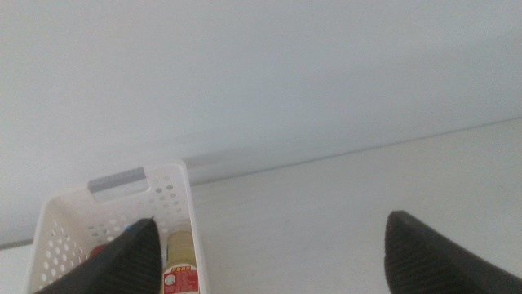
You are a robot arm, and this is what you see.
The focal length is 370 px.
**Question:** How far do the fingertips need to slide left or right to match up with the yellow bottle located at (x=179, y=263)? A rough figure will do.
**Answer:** 0.11 meters to the left

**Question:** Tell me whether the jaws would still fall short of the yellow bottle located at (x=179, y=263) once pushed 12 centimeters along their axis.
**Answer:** yes

